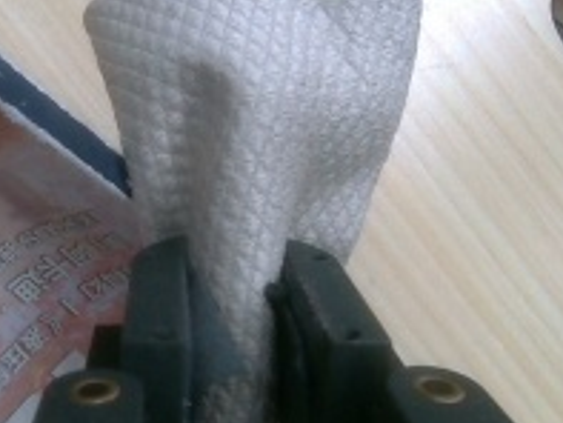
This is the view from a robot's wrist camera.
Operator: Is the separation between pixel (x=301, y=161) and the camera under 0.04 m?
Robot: no
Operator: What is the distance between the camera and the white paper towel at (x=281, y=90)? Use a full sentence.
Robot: The estimated depth of the white paper towel at (x=281, y=90) from the camera is 0.092 m.
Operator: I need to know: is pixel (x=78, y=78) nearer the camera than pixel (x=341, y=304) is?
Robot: no
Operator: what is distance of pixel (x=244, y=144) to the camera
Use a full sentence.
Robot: The range from the camera to pixel (x=244, y=144) is 0.091 m.
